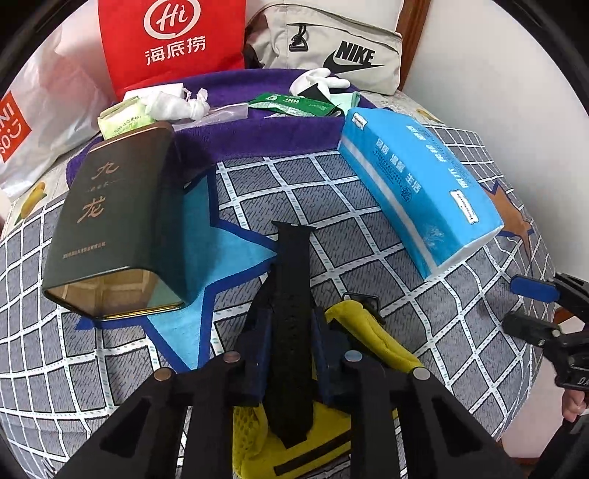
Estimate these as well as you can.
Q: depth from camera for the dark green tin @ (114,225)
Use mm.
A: 80 millimeters
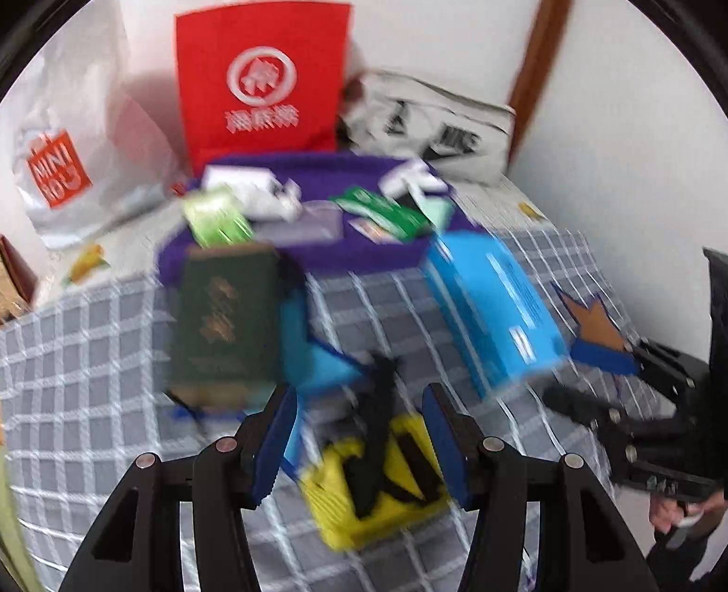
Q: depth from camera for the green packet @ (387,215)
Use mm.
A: 341 millimeters
